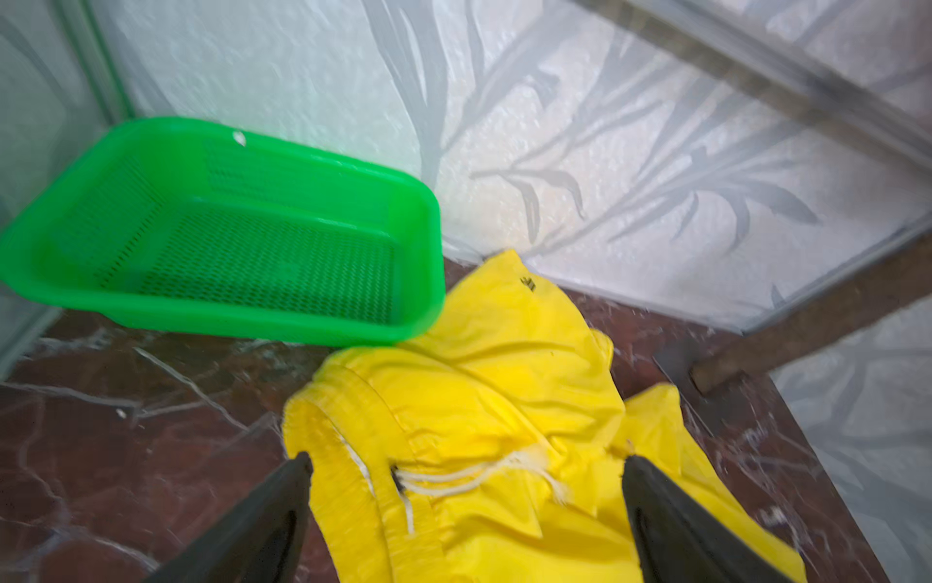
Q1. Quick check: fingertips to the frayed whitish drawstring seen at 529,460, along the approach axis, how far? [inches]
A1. 6.8 inches.

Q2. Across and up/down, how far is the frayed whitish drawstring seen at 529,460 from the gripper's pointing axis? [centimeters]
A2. 7.1 centimeters right, 22.2 centimeters down.

